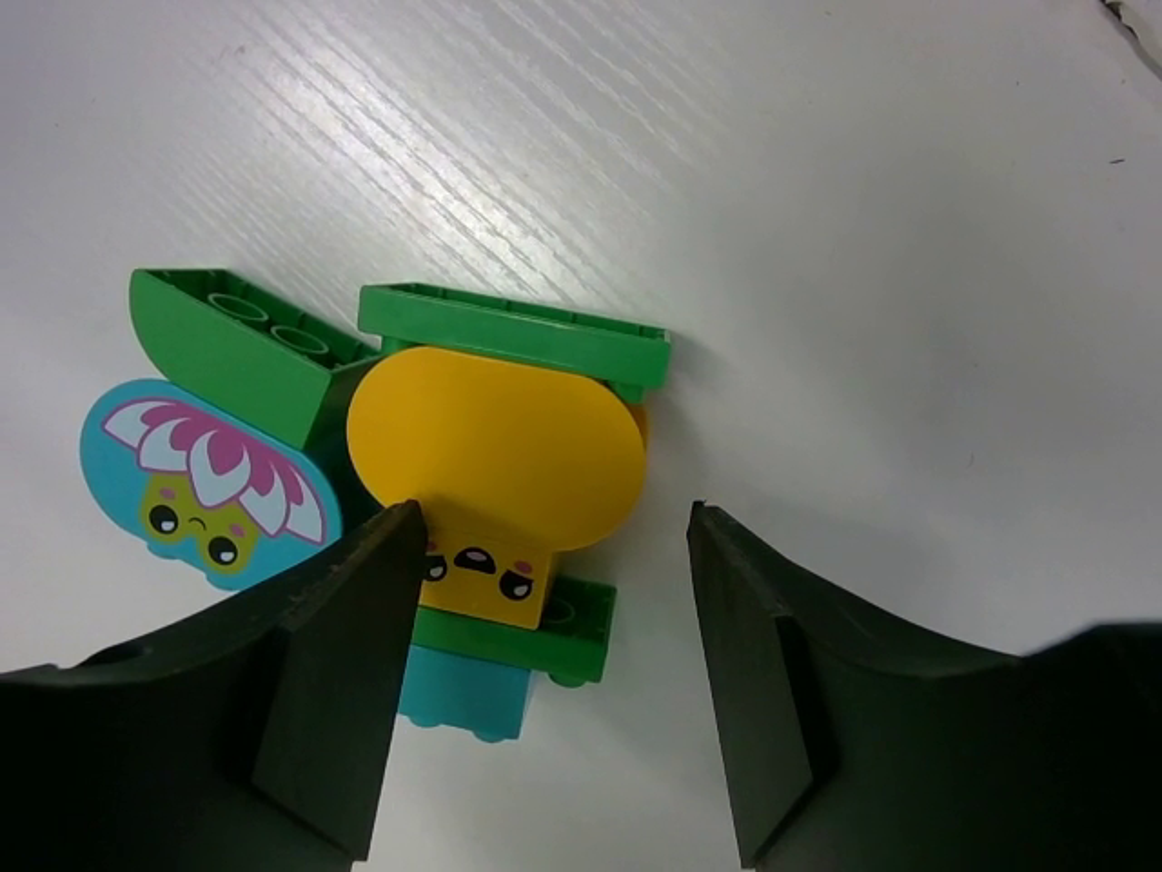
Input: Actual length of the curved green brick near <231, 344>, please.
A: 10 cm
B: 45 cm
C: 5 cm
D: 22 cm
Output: C: 5 cm
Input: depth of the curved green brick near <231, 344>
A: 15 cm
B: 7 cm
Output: A: 15 cm
